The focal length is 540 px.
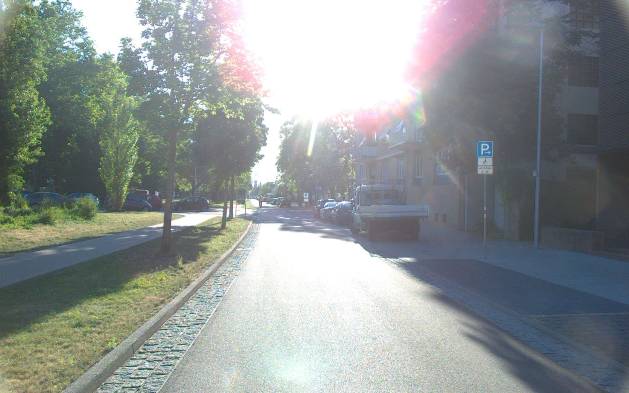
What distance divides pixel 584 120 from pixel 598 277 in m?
18.9

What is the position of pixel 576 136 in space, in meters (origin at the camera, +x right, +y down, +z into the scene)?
(13.37, -2.93, 27.39)

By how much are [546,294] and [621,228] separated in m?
11.6

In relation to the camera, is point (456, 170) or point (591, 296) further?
point (456, 170)

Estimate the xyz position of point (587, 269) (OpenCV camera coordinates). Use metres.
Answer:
(6.29, 1.60, 12.36)

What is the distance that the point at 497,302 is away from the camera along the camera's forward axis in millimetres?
8442

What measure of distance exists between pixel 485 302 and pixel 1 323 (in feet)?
21.7

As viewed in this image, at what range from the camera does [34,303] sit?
23.1 feet

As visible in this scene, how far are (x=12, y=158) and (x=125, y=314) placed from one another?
29345mm

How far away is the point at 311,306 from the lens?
301 inches

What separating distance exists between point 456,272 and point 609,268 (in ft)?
12.2

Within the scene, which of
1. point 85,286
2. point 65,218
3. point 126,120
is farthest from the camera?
point 126,120

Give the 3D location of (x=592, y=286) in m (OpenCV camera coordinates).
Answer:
(5.09, 1.58, 9.83)

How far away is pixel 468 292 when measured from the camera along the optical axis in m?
9.38

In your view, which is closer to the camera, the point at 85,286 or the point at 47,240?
the point at 85,286

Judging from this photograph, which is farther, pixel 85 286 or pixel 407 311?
pixel 85 286

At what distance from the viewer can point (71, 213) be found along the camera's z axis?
83.7 ft

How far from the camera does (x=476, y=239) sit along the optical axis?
21269 mm

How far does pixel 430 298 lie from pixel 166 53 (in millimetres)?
7289

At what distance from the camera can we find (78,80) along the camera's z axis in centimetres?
5307

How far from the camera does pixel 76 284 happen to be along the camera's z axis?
8491 millimetres

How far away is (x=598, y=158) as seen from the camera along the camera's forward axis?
1929 cm

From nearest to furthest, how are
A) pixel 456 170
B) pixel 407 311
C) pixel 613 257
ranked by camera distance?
pixel 407 311 → pixel 613 257 → pixel 456 170
